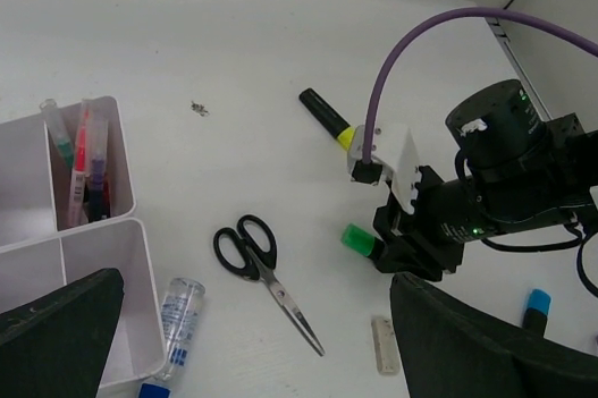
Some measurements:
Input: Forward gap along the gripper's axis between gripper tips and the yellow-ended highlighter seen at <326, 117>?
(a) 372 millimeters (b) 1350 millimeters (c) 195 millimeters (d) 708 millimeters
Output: a
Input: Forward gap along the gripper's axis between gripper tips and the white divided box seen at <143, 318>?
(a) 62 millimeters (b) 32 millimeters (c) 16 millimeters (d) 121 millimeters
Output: a
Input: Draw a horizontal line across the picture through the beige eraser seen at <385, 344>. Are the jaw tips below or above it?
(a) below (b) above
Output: b
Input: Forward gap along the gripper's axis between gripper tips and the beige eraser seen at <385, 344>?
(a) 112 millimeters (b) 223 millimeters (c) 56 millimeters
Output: a
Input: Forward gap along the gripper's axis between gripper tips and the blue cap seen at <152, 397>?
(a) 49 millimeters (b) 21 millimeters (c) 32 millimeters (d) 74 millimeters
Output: c
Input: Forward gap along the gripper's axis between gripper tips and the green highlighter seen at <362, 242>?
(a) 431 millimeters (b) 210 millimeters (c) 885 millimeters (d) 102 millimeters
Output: b
